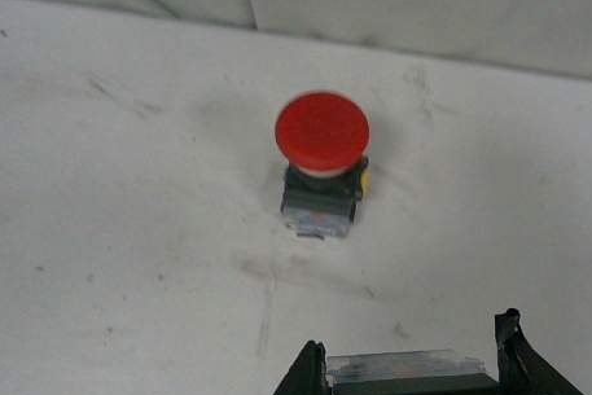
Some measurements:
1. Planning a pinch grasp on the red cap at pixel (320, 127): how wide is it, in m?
I'd say 0.037 m.
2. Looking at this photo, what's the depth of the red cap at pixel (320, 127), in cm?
It's roughly 21.1 cm from the lens.
